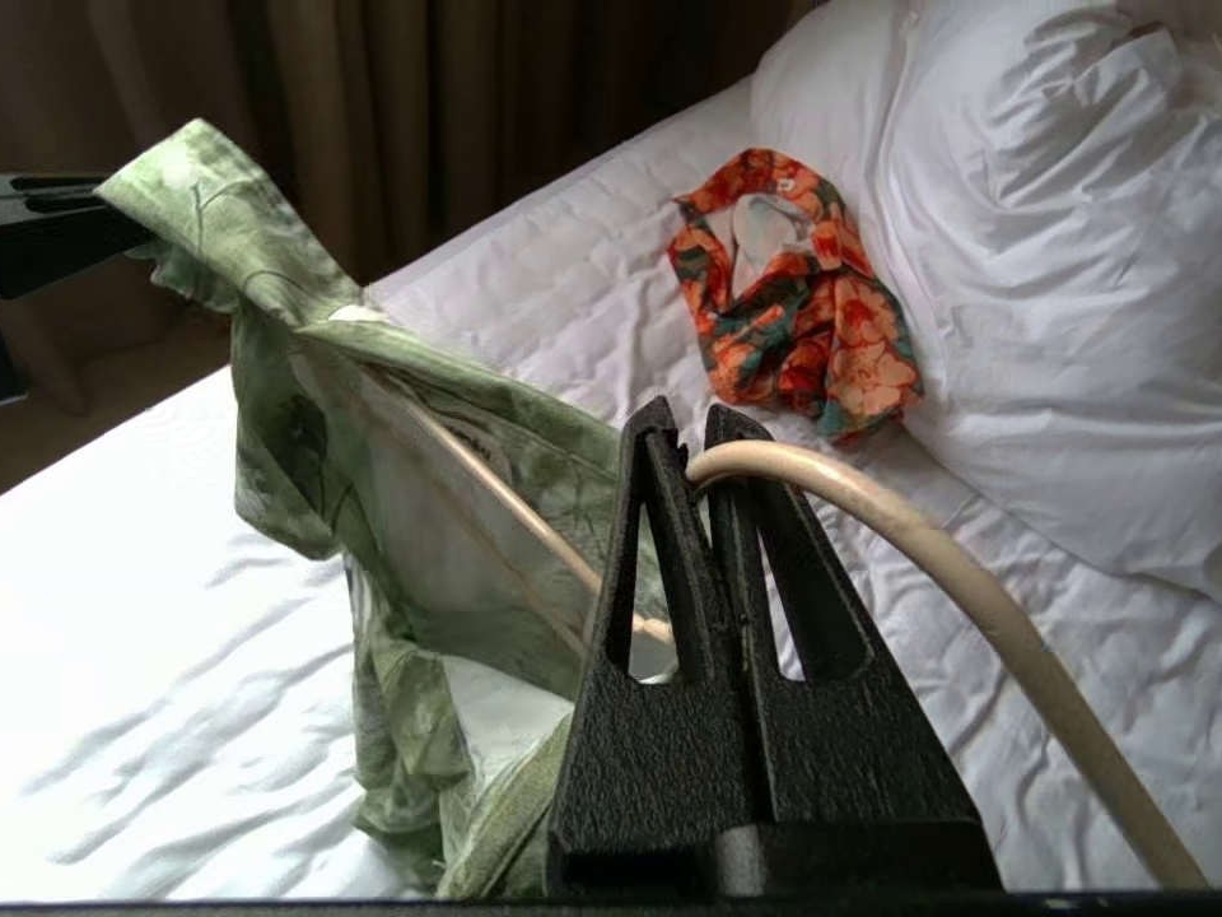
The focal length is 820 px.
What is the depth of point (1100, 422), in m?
0.840
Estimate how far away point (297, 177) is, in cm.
148.1
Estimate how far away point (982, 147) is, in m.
0.871
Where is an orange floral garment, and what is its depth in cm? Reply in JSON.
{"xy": [806, 341], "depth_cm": 92.2}
